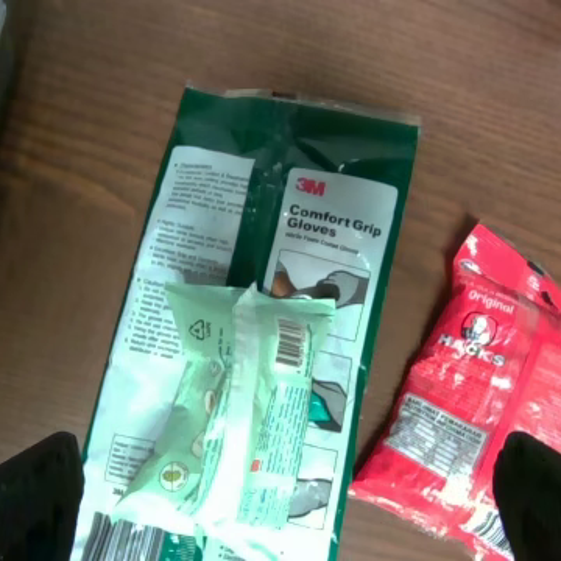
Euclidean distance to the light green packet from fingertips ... 0.135 m
